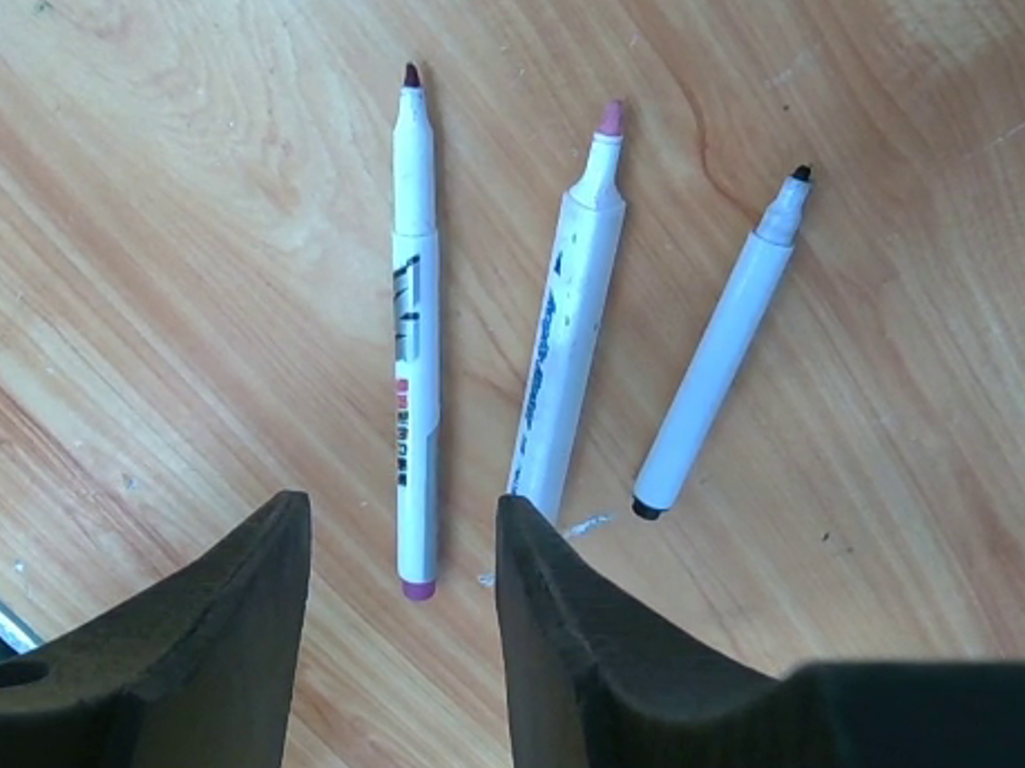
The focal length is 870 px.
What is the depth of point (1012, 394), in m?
0.181
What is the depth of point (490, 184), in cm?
18.1
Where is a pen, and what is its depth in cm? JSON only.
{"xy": [412, 242], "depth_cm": 18.2}
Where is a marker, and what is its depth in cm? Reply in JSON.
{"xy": [764, 257], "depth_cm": 17.0}
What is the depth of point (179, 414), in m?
0.227
